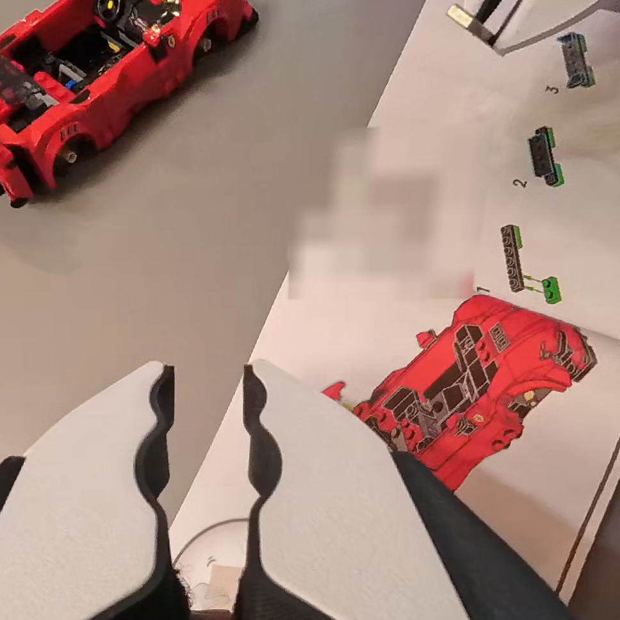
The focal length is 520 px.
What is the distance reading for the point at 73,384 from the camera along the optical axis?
0.193 m

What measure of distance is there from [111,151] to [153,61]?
43 millimetres

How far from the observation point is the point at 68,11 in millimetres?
258

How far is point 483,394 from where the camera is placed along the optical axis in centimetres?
18.9

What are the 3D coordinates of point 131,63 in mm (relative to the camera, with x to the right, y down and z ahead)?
(-82, -106, 239)

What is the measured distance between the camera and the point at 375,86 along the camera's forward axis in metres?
0.280

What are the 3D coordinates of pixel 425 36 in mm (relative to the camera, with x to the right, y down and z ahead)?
(50, -128, 297)

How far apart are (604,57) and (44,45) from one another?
0.865 ft

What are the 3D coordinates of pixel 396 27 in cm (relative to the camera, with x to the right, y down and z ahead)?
(3.7, -13.5, 29.9)

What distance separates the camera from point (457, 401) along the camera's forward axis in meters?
0.188

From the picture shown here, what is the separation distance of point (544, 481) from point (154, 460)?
0.463ft

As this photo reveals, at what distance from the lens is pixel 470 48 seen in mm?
295

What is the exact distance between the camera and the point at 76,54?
0.271 meters

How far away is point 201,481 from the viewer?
0.584ft

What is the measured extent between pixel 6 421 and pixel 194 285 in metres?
0.096

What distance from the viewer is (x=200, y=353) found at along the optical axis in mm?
205
